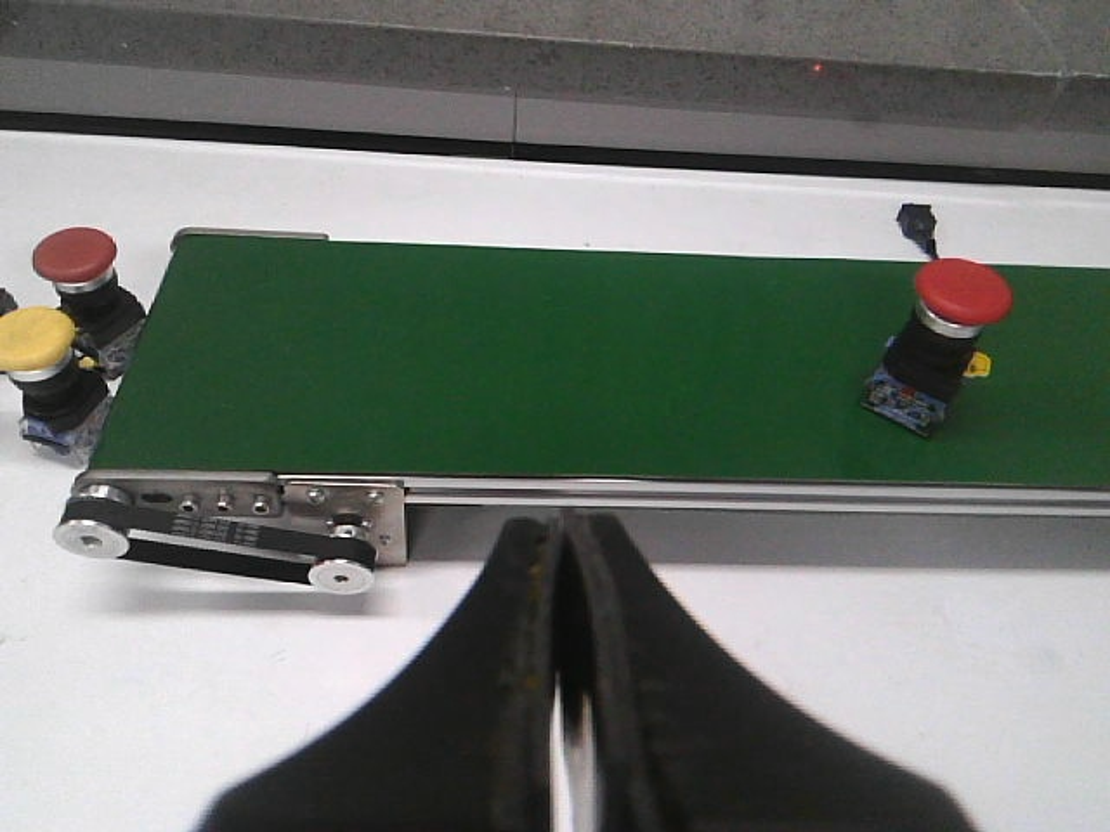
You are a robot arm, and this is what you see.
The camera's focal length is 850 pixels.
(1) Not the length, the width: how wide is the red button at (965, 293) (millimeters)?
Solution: Roughly 38 millimeters.
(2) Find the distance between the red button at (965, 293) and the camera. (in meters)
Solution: About 0.357 meters.
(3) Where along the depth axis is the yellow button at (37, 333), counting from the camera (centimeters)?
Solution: Depth: 38.3 centimeters.
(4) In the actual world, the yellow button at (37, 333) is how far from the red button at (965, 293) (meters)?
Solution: 0.403 meters
